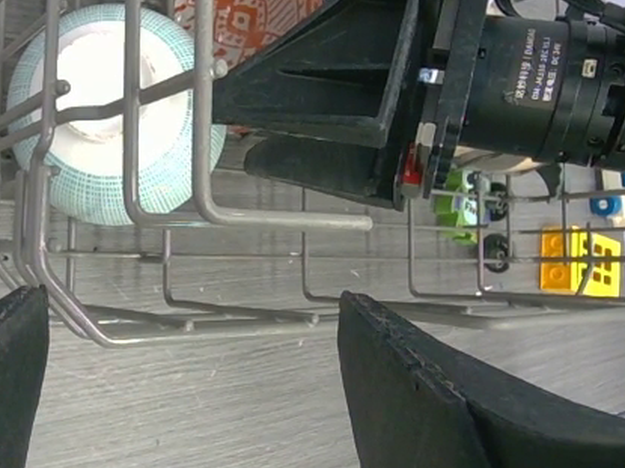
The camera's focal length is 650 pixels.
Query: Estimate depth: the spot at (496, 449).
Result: Looks like 0.074 m.
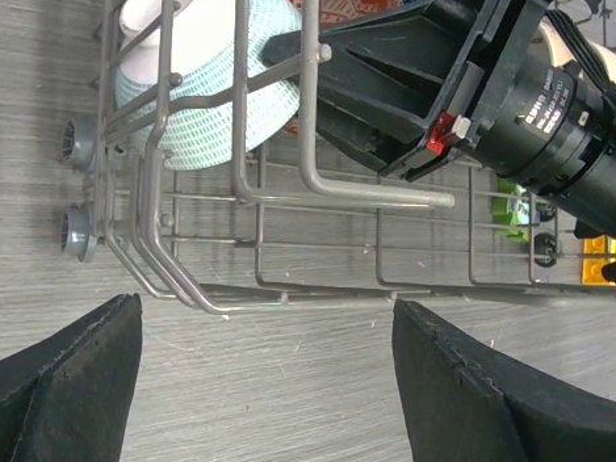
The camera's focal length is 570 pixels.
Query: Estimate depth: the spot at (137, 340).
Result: Looks like 0.140 m.
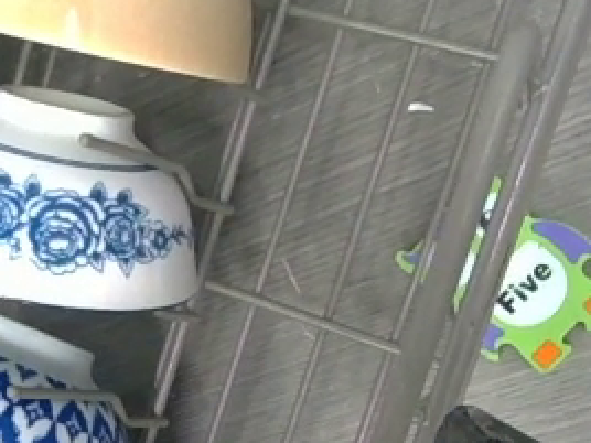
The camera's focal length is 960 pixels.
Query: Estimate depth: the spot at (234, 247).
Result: Looks like 0.405 m.
